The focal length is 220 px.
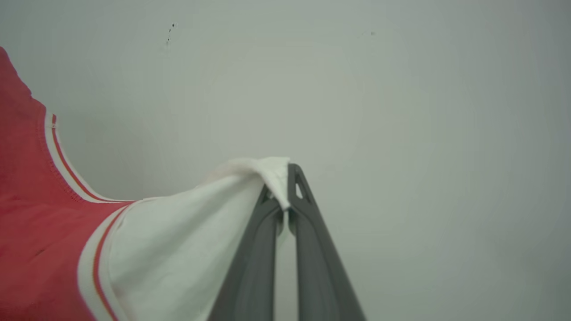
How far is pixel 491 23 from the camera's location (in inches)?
12.80

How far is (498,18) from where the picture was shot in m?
0.32
